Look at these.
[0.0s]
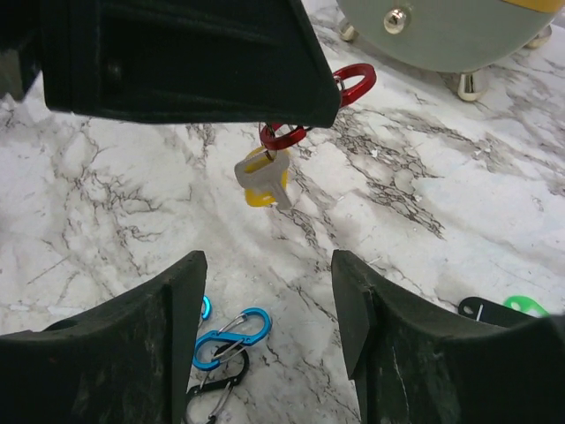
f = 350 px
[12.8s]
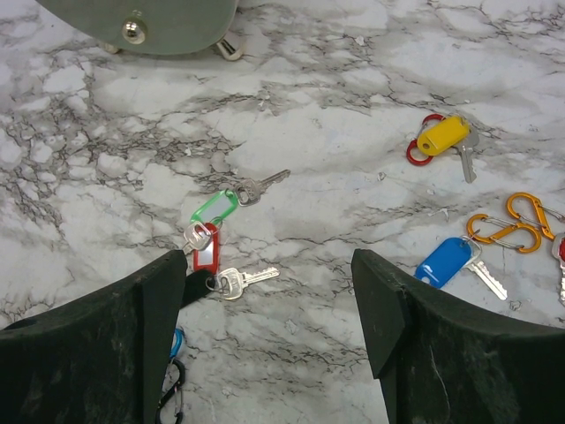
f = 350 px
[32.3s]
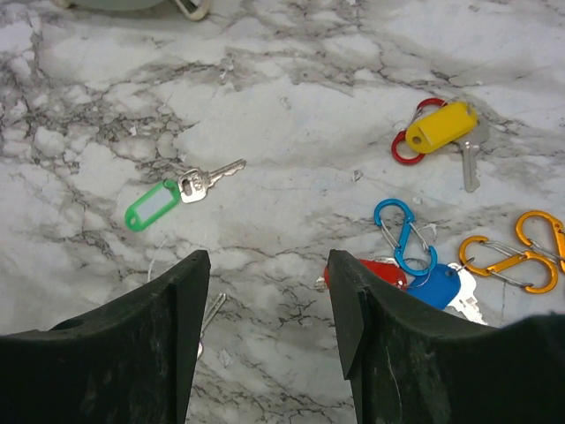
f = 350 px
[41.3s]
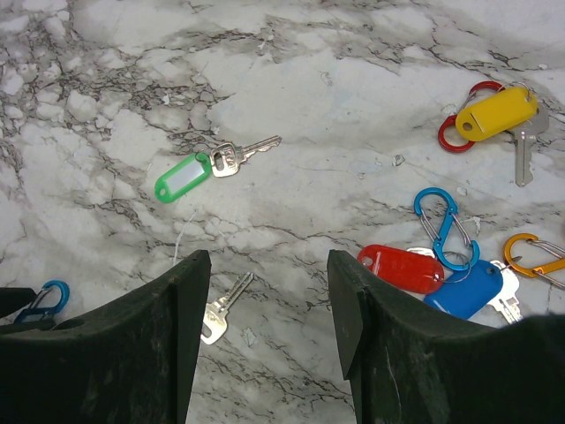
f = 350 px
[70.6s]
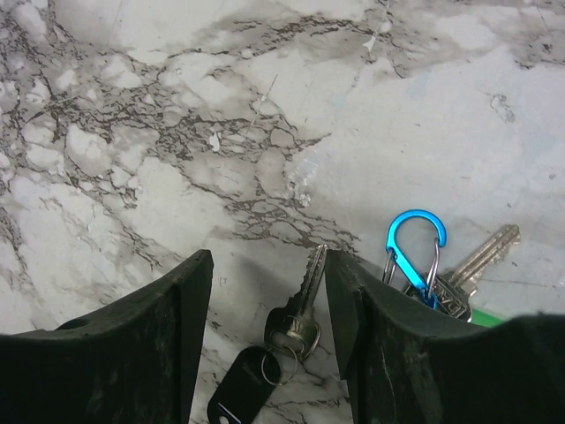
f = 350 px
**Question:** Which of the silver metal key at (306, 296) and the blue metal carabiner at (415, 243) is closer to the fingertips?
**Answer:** silver metal key

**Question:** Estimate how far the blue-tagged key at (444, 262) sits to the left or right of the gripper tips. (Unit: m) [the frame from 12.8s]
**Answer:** 0.128 right

